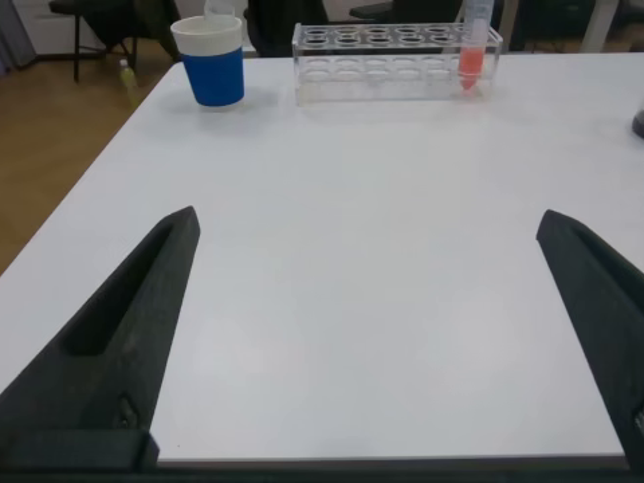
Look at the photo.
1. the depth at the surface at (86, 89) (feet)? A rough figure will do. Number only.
8
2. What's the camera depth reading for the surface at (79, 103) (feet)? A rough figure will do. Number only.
8
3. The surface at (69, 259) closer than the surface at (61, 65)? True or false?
True.
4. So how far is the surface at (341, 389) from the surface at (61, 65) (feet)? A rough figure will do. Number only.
11
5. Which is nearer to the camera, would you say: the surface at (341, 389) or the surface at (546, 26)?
surface at (341, 389)
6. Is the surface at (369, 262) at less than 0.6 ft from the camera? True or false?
False.
